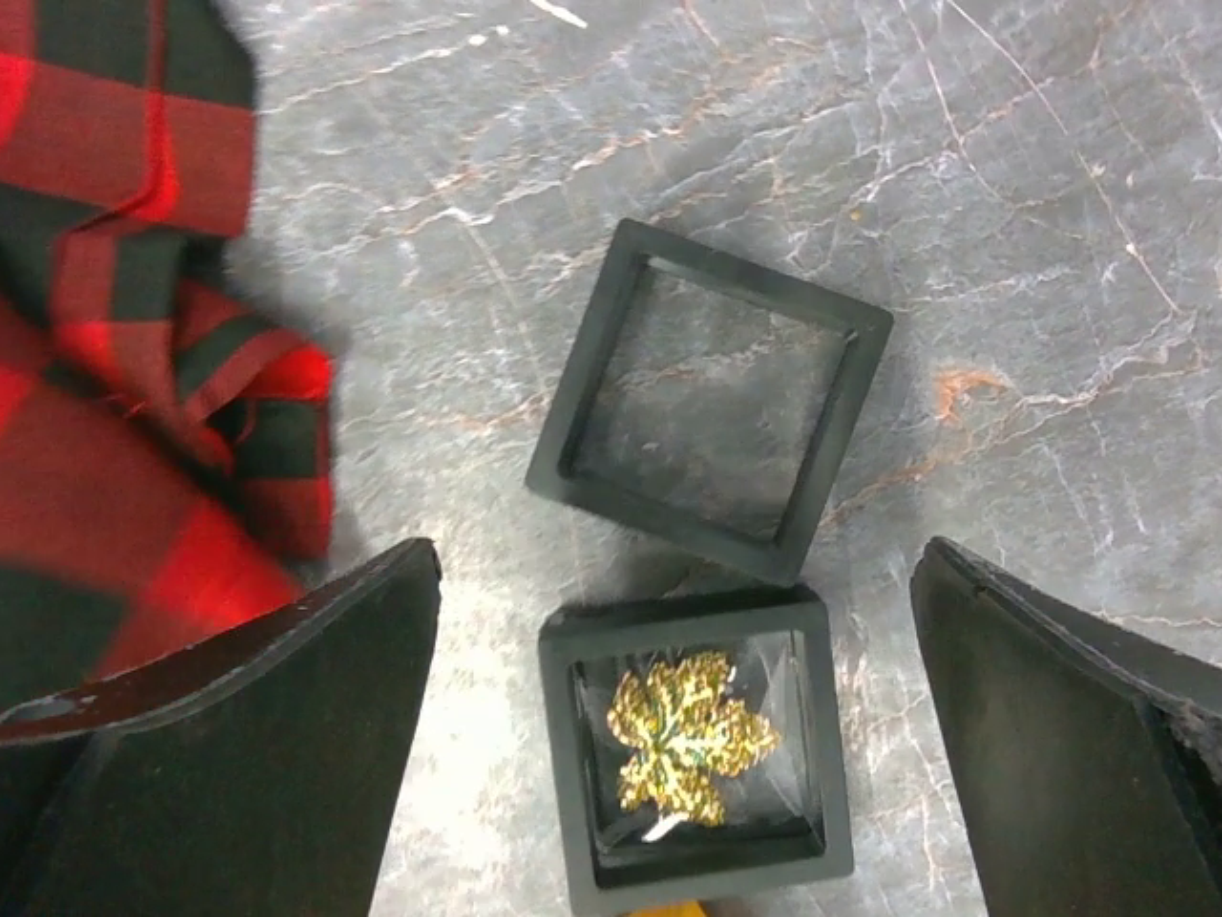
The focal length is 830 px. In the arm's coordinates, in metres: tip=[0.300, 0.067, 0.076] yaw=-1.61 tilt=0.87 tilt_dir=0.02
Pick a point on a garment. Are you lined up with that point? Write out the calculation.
Garment: at (105, 488)
Going straight down, the gripper lands at: (689, 528)
Offset right in the image ≈ -0.126 m
Offset up in the image ≈ 0.010 m
Image right, in the arm's axes = (cos(yaw), sin(yaw)) = (cos(-1.61), sin(-1.61)) = (-0.039, -0.999)
Image up, in the arm's axes = (-sin(yaw), cos(yaw)) = (0.999, -0.039)
Move = offset right × image right + offset up × image up = -0.126 × (-0.039, -0.999) + 0.010 × (0.999, -0.039) = (0.015, 0.125) m
Goal = tip + move = (0.300, 0.067) + (0.015, 0.125) = (0.315, 0.192) m
Length of the move = √(0.015² + 0.125²) = 0.126 m
Lined up (within 0.02 m)? 0.126 ≥ 0.02, so no
